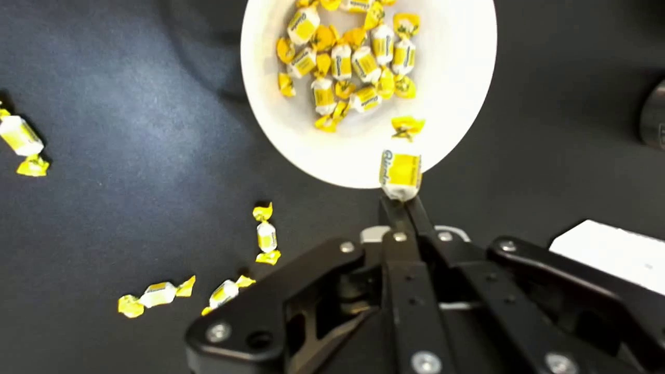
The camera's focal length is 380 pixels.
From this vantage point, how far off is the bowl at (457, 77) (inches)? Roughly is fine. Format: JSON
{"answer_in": 11}
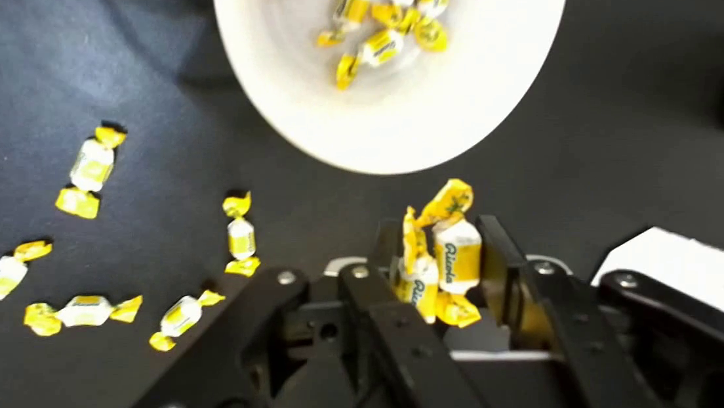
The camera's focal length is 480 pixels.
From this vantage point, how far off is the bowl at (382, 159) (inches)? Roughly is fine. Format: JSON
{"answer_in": 10}
